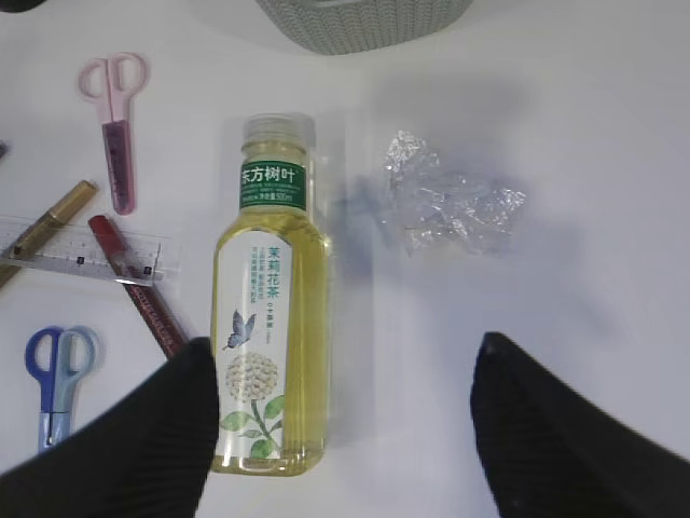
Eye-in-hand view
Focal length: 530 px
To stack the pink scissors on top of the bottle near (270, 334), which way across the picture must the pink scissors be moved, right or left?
right
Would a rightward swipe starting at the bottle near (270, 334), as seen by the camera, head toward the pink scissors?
no
